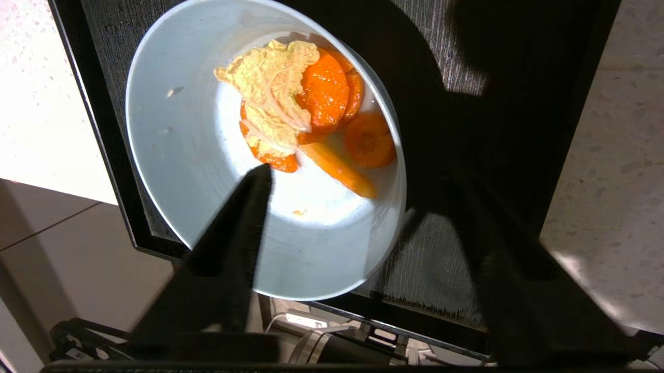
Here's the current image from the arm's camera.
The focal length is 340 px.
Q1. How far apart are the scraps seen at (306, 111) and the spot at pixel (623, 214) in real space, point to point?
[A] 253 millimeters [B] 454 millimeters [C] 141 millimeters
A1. C

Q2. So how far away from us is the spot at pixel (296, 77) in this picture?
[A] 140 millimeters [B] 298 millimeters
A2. A

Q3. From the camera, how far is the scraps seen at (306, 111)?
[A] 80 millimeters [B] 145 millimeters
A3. B

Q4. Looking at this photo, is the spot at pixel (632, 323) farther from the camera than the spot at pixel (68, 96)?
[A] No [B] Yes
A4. A

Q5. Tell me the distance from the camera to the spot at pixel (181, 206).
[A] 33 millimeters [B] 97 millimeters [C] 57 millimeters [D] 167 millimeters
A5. D

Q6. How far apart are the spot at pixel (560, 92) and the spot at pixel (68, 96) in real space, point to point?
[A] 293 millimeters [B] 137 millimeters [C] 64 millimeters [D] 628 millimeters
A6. A

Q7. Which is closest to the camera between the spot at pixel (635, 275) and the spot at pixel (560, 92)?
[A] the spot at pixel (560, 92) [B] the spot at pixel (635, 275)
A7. A

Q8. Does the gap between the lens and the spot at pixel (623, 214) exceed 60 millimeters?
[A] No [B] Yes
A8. B

